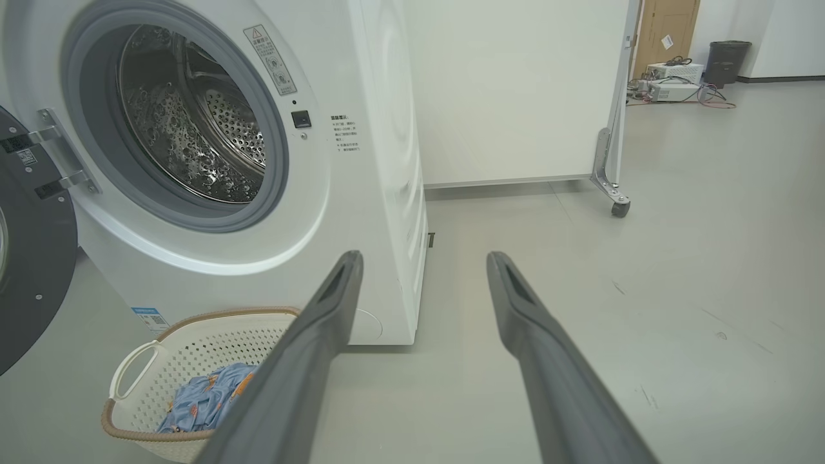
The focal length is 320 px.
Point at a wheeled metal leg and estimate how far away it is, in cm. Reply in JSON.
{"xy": [608, 187], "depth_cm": 100.9}
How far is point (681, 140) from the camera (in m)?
1.422
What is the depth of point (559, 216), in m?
1.000
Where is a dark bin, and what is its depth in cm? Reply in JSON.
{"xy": [726, 58], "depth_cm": 217.6}
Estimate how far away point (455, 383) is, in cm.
57.4
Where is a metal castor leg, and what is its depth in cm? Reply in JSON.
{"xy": [620, 210], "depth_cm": 94.1}
